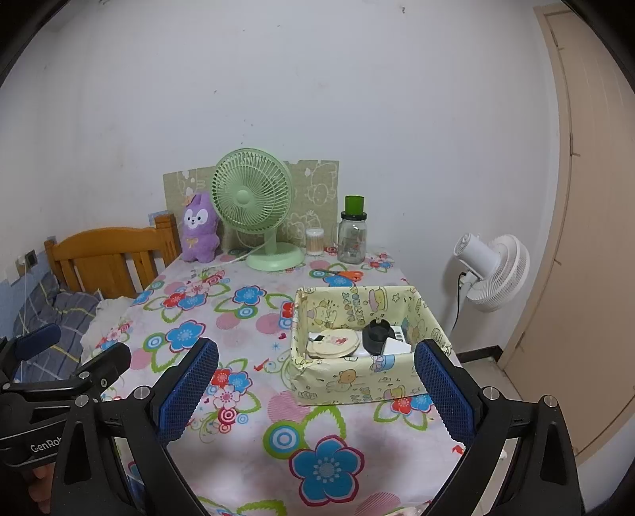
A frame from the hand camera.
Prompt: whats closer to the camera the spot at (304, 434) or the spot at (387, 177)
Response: The spot at (304, 434).

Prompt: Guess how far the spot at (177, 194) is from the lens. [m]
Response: 0.708 metres.

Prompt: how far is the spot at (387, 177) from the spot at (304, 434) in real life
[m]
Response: 0.720 metres.

